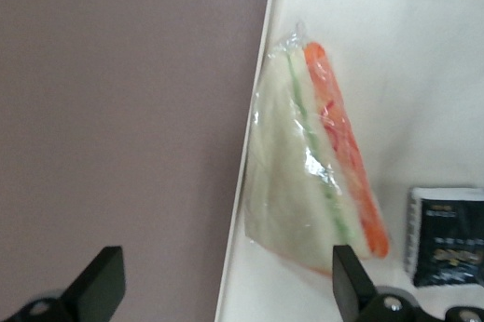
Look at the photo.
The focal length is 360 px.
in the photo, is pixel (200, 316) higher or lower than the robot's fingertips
Lower.

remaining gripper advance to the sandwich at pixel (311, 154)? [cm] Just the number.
8.7

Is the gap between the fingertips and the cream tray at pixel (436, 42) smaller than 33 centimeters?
Yes.

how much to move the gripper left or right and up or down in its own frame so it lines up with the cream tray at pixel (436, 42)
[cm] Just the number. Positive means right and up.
[13.3, 9.8]

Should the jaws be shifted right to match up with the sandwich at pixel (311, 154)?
Yes.

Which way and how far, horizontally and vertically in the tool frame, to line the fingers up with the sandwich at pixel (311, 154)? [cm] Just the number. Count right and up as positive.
[4.7, 2.4]

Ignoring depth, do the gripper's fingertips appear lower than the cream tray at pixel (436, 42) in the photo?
Yes.

